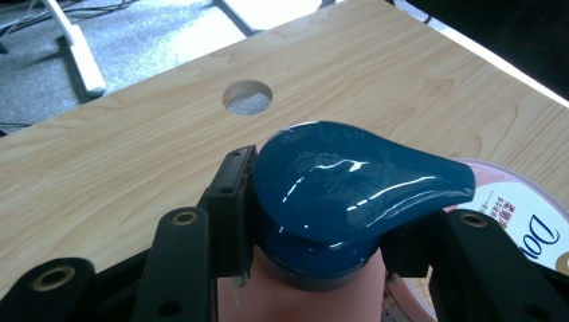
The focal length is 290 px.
<question>What distance separates the surface at (x=307, y=15) from the surface at (x=235, y=258)?</question>
<answer>Approx. 363mm</answer>
<question>How far would I have to move to get from the blue-capped pink bottle near (x=349, y=195) to the surface at (x=418, y=120) in a straight line?</question>
<answer>Approx. 232mm</answer>
<question>How much distance separates the camera from the blue-capped pink bottle near (x=349, y=195)?</question>
<answer>Approx. 73mm</answer>
<question>Are the camera and the surface at (x=271, y=152) separated by more than 40mm?</question>
<answer>Yes</answer>
<question>In terms of depth, which comes first from the camera: the surface at (x=307, y=15) or the surface at (x=444, y=27)?</question>
<answer>The surface at (x=307, y=15)</answer>
